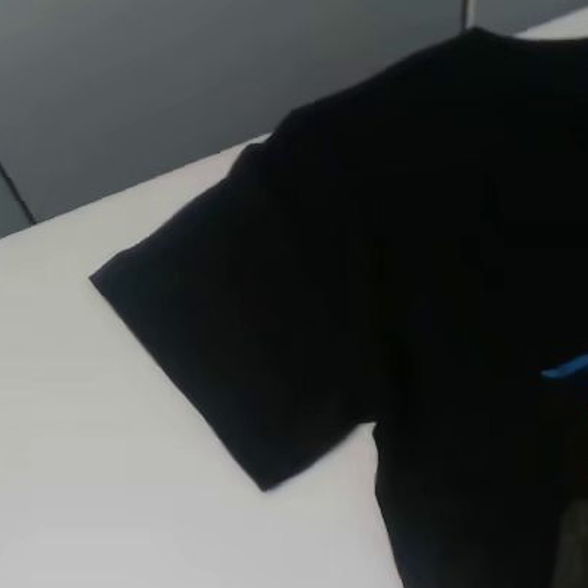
What distance along the pointing axis separates the jaws from the black cloth @ (448, 260)? (Unit: mm) Return JSON.
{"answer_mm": 379}

Please say if the black cloth @ (448, 260) is on the left or right of the tool. Return JSON.
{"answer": "right"}

